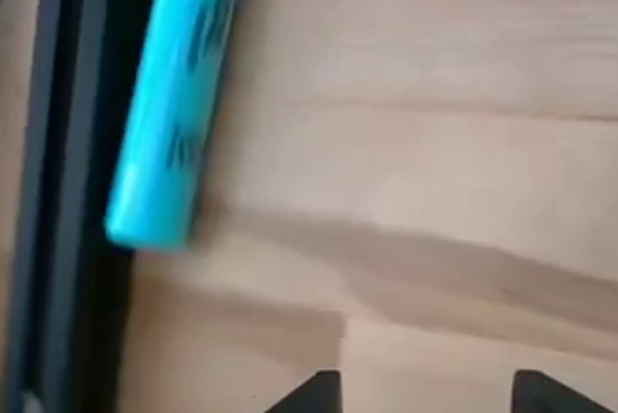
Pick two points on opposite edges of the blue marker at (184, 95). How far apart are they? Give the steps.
Real size ≈ 1.7 cm
Opposite edges: (136, 85), (213, 102)
Apparent size = √((213 − 136)² + (102 − 85)²) = 79 px
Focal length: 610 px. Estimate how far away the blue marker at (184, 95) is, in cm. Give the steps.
Depth = focal length × real size / apparent size = 610 × 1.7 / 79 = 13.1 cm
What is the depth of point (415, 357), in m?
0.14
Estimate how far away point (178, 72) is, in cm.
13.3
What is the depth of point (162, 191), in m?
0.14
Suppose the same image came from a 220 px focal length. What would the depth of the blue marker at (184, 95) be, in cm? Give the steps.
Depth = focal length × real size / apparent size = 220 × 1.7 / 79 = 4.7 cm
